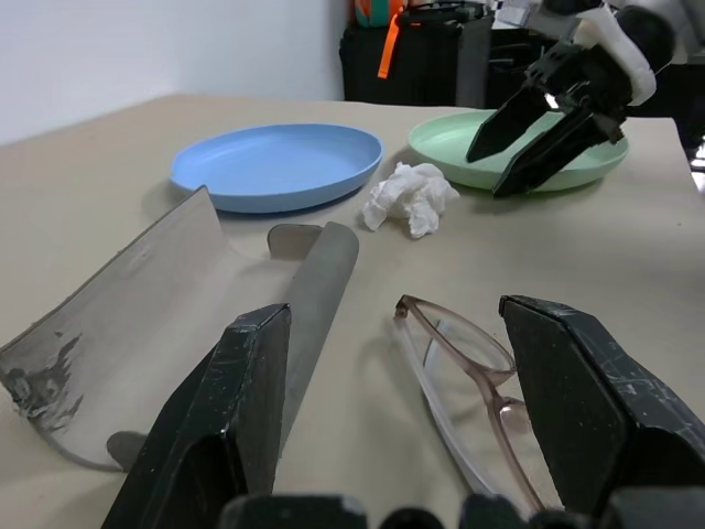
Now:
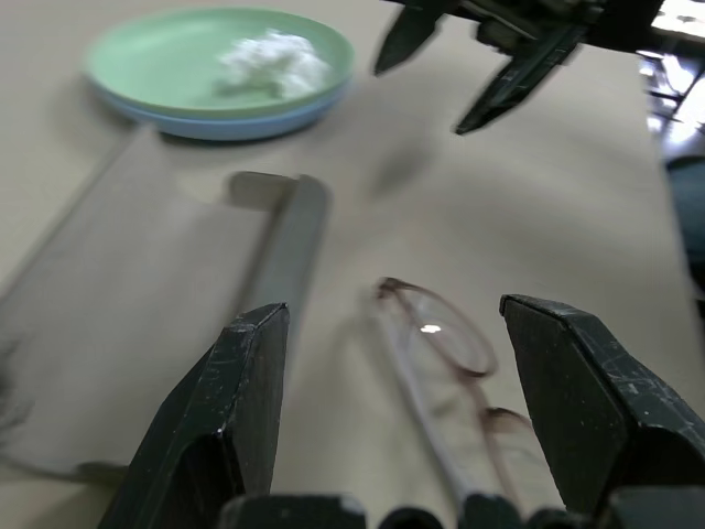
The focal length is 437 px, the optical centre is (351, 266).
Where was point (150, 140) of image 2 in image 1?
[201, 200]
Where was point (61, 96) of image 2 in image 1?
[148, 195]
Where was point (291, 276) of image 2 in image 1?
[312, 295]
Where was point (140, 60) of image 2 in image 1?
[211, 165]
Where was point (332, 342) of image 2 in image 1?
[353, 359]
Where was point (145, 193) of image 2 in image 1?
[198, 245]
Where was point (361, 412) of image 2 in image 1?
[377, 418]
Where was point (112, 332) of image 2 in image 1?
[159, 353]
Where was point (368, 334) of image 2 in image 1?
[388, 352]
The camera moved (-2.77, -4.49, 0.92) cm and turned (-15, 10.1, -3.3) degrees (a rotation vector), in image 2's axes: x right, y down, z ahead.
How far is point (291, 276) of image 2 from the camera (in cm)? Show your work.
In image 1: (312, 295)
Lens distortion: small
Corrected for the turn = (312, 295) rotated by (15, -10.1, 3.3) degrees = (232, 173)
Shift in y = 173 − 276 = -103 px
Pixels from centre = 173 − 266 = -93 px
Depth = (focal length × move down − pixels from centre × move ahead) / shift = (437 × (-4.49) − (-93) × 0.92) / (-103) = (-1962.13 − (-85.56)) / (-103) = -1876.57 / (-103) = 18.2 cm
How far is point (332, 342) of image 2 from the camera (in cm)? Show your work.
In image 1: (353, 359)
Lens distortion: small
Corrected for the turn = (353, 359) rotated by (15, -10.1, 3.3) degrees = (274, 241)
Shift in y = 241 − 342 = -101 px
Pixels from centre = 241 − 266 = -25 px
Depth = (focal length × move down − pixels from centre × move ahead) / shift = (437 × (-4.49) − (-25) × 0.92) / (-101) = (-1962.13 − (-23)) / (-101) = -1939.13 / (-101) = 19.2 cm
